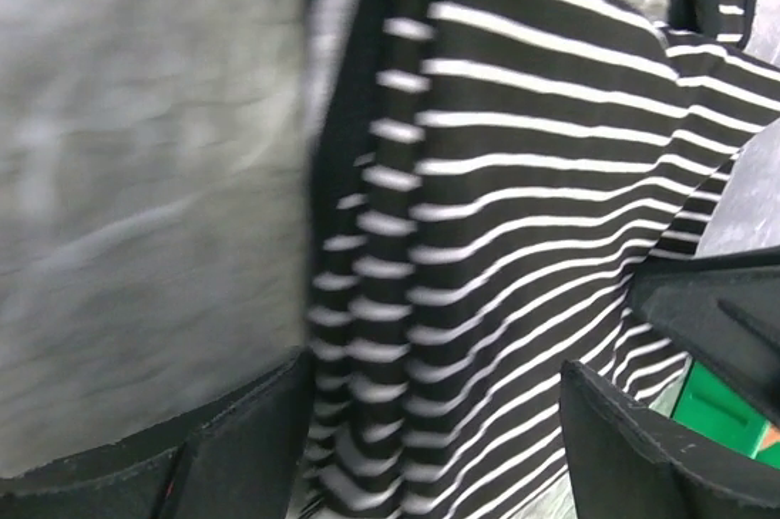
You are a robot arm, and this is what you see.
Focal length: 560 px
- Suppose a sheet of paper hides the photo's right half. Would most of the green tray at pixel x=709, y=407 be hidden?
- Yes.
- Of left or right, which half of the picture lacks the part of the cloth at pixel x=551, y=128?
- Left.
